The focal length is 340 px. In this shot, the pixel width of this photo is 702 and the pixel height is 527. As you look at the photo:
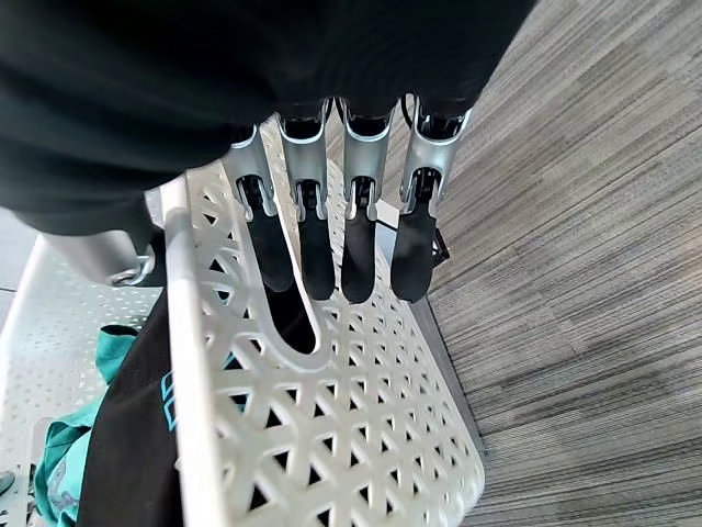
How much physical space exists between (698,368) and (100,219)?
2.935 feet

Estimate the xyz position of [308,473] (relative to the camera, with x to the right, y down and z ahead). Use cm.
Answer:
(-0.7, 5.2, 9.4)

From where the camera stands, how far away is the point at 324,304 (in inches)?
5.74

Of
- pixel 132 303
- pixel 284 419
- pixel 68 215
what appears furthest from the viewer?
pixel 132 303

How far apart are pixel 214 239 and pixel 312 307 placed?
4.7 centimetres

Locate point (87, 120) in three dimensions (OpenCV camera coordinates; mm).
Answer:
(-34, -22, 48)

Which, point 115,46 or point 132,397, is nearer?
point 115,46

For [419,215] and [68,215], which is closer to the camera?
[68,215]

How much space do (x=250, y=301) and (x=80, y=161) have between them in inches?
2.36

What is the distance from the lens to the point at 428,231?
11.4 centimetres

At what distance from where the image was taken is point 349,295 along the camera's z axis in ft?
0.472

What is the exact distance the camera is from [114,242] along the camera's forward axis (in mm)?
80

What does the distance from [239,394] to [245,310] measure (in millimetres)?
25

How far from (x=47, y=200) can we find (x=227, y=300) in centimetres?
4.9

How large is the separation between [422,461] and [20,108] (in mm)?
166

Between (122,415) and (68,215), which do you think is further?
(122,415)

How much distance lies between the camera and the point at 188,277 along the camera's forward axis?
0.308ft

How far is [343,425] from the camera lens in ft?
0.371

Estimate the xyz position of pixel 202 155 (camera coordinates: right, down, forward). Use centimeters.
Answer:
(-2.4, -2.2, 6.2)

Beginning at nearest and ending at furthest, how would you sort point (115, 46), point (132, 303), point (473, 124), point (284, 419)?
point (115, 46) → point (284, 419) → point (132, 303) → point (473, 124)

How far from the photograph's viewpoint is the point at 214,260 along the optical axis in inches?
4.14

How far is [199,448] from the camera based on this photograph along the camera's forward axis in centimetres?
7.5

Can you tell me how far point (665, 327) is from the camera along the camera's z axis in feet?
2.134
